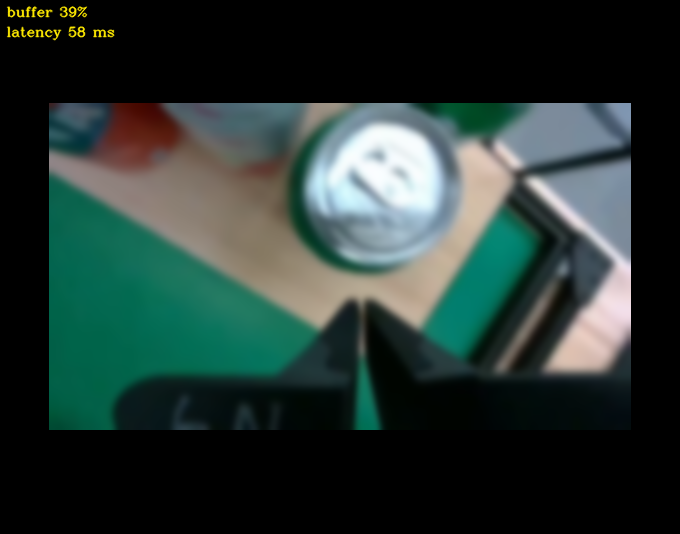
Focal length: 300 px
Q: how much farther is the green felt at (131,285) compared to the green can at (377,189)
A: 141 millimetres
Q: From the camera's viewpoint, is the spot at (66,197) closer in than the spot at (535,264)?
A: yes
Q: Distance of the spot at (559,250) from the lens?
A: 305 millimetres
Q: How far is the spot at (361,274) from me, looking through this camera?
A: 232 millimetres
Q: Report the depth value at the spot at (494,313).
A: 315 millimetres
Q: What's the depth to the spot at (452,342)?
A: 309 millimetres
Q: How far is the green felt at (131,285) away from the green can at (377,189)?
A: 234 millimetres
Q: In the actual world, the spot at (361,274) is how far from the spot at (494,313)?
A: 176 millimetres
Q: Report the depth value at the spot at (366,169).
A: 97 millimetres
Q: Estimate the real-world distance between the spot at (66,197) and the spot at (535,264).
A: 425 millimetres
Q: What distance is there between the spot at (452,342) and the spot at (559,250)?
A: 146 millimetres
